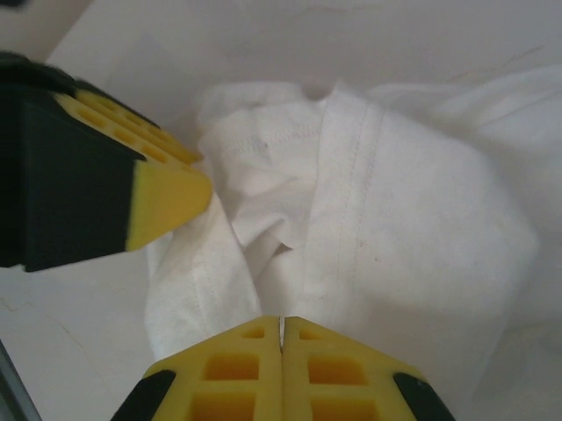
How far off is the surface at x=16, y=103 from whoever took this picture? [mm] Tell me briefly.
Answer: The surface at x=16, y=103 sits 99 mm from the camera.
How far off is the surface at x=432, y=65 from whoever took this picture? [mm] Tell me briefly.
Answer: The surface at x=432, y=65 sits 241 mm from the camera.
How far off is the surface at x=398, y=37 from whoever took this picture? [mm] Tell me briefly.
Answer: The surface at x=398, y=37 sits 263 mm from the camera.
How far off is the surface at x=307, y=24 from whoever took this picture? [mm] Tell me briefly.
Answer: The surface at x=307, y=24 sits 310 mm from the camera.
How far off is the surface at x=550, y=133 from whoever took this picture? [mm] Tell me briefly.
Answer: The surface at x=550, y=133 sits 147 mm from the camera.
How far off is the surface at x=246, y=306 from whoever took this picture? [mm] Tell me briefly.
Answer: The surface at x=246, y=306 sits 125 mm from the camera.
